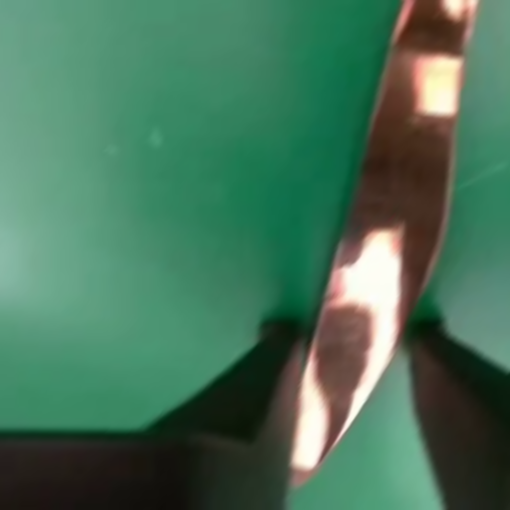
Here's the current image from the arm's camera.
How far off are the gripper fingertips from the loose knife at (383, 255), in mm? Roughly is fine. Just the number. 25
